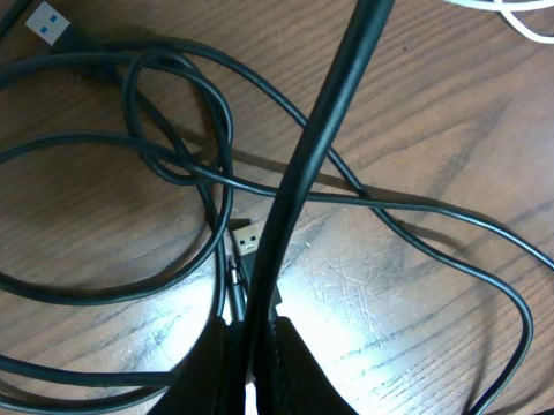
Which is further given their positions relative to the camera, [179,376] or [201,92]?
[201,92]

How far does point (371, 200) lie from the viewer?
190mm

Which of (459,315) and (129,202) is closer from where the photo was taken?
(129,202)

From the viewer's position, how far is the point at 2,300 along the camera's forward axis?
15.5 cm

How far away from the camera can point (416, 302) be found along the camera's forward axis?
0.671 ft

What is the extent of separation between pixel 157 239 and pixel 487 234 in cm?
17.5

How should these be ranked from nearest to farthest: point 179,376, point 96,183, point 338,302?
point 179,376 < point 96,183 < point 338,302

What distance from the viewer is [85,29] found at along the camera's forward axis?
0.15m

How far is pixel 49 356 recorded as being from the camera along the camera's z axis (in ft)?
0.53

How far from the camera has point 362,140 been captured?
18.9 centimetres

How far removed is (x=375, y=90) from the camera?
189mm

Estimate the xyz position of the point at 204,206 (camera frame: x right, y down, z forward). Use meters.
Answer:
(-0.034, 0.000, 0.173)

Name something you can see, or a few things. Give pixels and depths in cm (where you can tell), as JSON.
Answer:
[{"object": "small plug", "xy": [246, 240], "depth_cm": 17.7}, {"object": "USB plug", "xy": [50, 21], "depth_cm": 15.1}, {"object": "black cord", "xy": [322, 115]}]

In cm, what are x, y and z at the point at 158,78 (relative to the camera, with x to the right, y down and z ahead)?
(-5.3, -5.8, 16.4)

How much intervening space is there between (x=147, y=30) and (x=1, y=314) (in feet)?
0.46

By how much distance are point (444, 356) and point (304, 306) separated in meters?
0.09

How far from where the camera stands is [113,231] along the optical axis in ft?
0.54

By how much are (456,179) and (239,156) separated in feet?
0.38
